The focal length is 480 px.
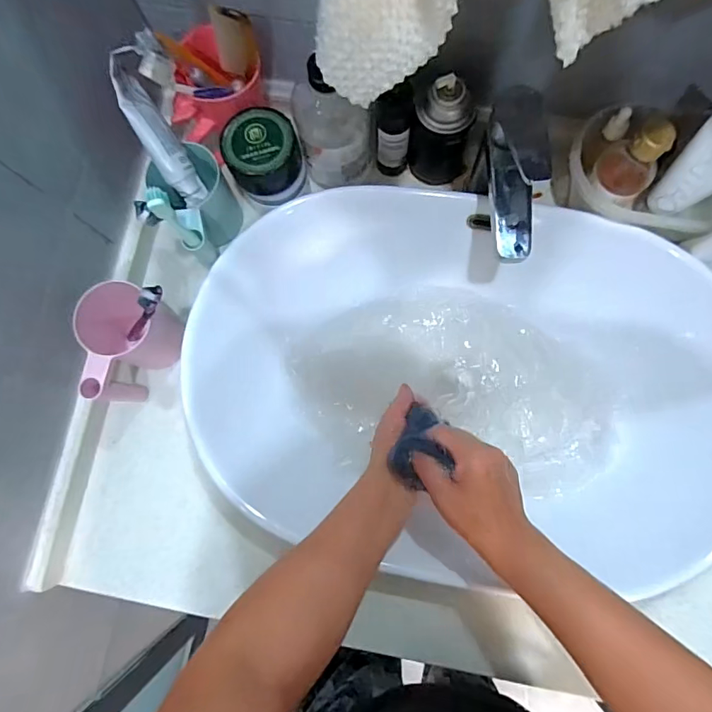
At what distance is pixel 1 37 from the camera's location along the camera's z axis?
0.372 meters

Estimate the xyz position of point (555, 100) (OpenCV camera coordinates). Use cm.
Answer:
(21.6, -27.6, 51.6)

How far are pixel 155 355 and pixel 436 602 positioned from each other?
0.409 meters

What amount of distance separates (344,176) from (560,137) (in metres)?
0.245

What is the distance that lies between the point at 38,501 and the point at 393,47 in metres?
0.520

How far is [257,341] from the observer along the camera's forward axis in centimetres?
53.6

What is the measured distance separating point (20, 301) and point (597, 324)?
0.595m

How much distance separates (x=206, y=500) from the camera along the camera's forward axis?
1.718ft

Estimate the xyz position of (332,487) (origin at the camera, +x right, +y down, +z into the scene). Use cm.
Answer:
(-2.6, 14.9, 54.2)

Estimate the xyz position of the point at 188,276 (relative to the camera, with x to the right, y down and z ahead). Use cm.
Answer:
(-20.4, -9.7, 58.6)

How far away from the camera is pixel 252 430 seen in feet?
1.701

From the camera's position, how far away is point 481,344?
0.583 m

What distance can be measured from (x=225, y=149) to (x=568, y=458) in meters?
0.503

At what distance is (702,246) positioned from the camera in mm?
481

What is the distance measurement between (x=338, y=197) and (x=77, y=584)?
0.510 metres

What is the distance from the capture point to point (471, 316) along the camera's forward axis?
0.583 m

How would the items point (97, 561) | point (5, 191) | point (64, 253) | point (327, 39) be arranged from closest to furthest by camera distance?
point (327, 39) < point (5, 191) < point (64, 253) < point (97, 561)

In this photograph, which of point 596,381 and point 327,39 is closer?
point 327,39

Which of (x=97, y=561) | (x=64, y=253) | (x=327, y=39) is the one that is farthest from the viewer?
(x=97, y=561)

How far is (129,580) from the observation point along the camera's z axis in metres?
0.521

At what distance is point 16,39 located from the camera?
38.4 cm

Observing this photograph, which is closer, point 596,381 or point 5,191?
point 5,191

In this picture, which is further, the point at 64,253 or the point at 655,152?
the point at 64,253
